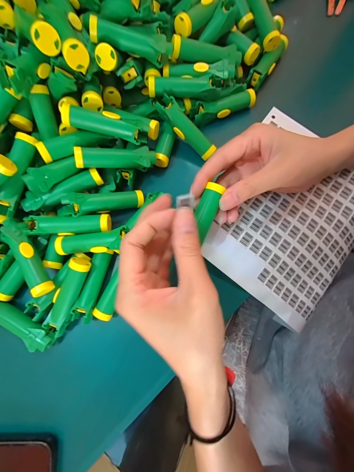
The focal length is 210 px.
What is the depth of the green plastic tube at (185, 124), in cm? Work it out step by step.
Edges: (156, 101), (207, 159)
Physical size ≈ 8.6 cm
Size in the image = √((207 − 156)² + (159 − 101)²) = 77 px
Distance from the camera = focal length × physical size ÷ size in the image = 210 × 8.6 ÷ 77 = 23.5 cm
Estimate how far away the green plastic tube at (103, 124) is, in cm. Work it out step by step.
Edges: (60, 112), (138, 134)
Physical size ≈ 8.0 cm
Size in the image = √((138 − 60)² + (134 − 112)²) = 81 px
Distance from the camera = focal length × physical size ÷ size in the image = 210 × 8.0 ÷ 81 = 20.7 cm
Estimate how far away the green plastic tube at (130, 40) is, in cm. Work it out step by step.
Edges: (88, 22), (172, 54)
Physical size ≈ 9.1 cm
Size in the image = √((172 − 88)² + (54 − 22)²) = 90 px
Distance from the camera = focal length × physical size ÷ size in the image = 210 × 9.1 ÷ 90 = 21.2 cm
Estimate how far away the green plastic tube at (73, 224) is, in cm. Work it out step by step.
Edges: (28, 226), (111, 223)
Physical size ≈ 8.3 cm
Size in the image = √((111 − 28)² + (226 − 223)²) = 83 px
Distance from the camera = focal length × physical size ÷ size in the image = 210 × 8.3 ÷ 83 = 21.0 cm
